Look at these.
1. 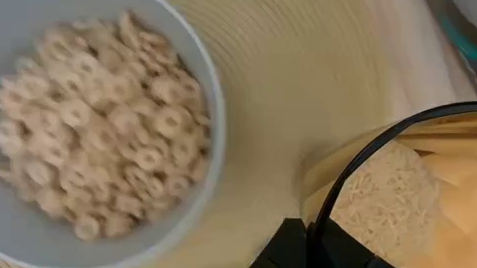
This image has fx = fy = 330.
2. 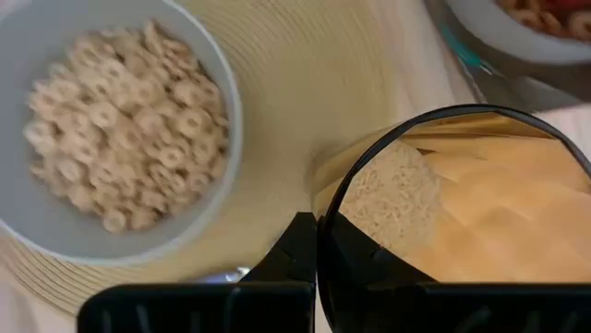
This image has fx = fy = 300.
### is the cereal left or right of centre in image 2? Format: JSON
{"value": "left"}

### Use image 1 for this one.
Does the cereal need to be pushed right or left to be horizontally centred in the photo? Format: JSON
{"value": "right"}

